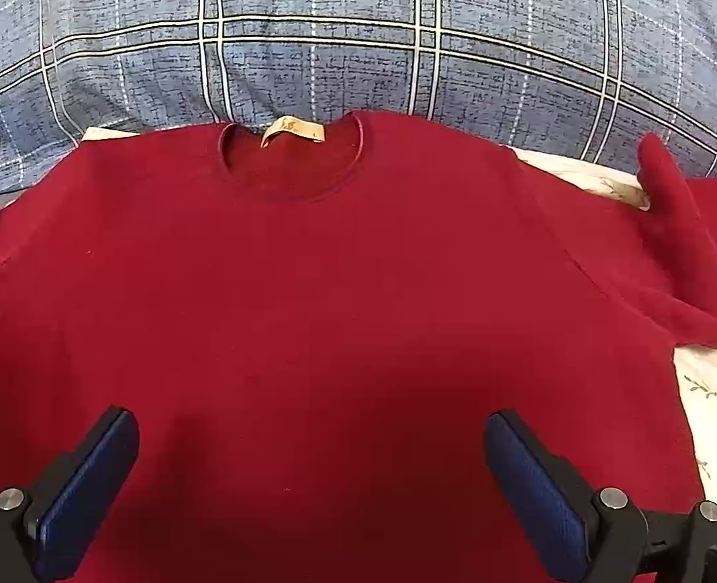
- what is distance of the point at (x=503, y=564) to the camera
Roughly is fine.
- 108 mm
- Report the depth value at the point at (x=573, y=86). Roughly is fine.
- 259 mm
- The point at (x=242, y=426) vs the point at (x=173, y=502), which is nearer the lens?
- The point at (x=173, y=502)
